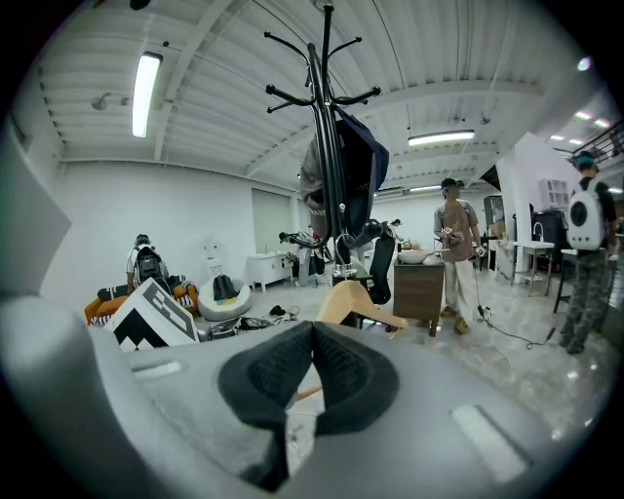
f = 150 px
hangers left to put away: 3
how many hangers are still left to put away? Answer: 3 hangers
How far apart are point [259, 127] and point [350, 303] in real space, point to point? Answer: 9.5 ft
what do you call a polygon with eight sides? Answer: a polygon with eight sides is called an octagon.
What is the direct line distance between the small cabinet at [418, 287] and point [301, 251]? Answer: 8.5 ft
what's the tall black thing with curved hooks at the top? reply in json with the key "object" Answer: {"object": "coat rack"}
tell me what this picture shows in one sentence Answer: a fisheye view from a gripper in a big white room, with a coat rack in front and a few people standing around among furniture.
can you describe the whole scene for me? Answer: it's a bright, white-walled indoor space with a ribbed ceiling, strip lights and a shiny floor. a black coat rack with clothes on it stands in the middle, with a wooden cabinet, a sofa and other furniture further back. three people are standing around the room, and the gripper's dark fingers are at the bottom.
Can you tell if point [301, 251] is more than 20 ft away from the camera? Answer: no
